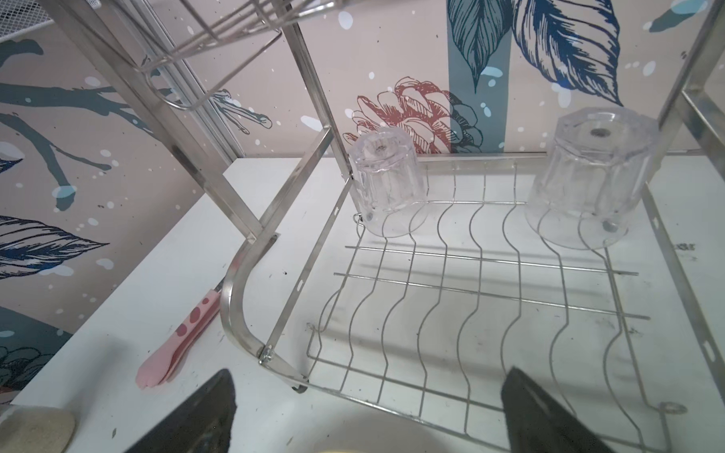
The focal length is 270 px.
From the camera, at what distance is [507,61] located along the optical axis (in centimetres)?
37.8

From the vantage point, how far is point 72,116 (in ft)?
1.543

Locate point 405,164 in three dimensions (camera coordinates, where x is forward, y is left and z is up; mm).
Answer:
(270, -43, 58)

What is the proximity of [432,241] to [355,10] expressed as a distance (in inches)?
13.41

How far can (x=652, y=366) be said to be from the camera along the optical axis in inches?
8.52

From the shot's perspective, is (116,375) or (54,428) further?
(116,375)

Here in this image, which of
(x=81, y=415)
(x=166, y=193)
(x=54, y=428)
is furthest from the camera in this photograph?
(x=166, y=193)

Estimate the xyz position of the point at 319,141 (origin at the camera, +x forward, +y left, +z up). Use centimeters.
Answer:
(29.9, 4.6, 8.7)

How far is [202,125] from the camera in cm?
65.2

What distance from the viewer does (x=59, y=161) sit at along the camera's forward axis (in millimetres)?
462

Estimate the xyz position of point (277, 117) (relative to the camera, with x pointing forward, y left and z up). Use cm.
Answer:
(60.2, 18.7, 22.5)

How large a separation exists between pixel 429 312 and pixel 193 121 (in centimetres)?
65.9

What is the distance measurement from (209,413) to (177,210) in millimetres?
671

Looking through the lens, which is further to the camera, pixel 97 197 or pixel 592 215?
pixel 97 197

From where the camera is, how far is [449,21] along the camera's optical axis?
14.65 inches

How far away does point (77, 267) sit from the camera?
0.492m

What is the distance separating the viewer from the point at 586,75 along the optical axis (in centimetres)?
35.2

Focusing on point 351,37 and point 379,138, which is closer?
point 379,138

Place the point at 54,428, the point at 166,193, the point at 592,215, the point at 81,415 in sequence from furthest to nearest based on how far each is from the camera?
1. the point at 166,193
2. the point at 81,415
3. the point at 54,428
4. the point at 592,215

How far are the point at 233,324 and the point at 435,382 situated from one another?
187 millimetres

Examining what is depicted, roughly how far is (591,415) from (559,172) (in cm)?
18.5

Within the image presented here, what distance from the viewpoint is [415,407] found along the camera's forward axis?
0.810 feet

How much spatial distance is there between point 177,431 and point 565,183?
276 millimetres
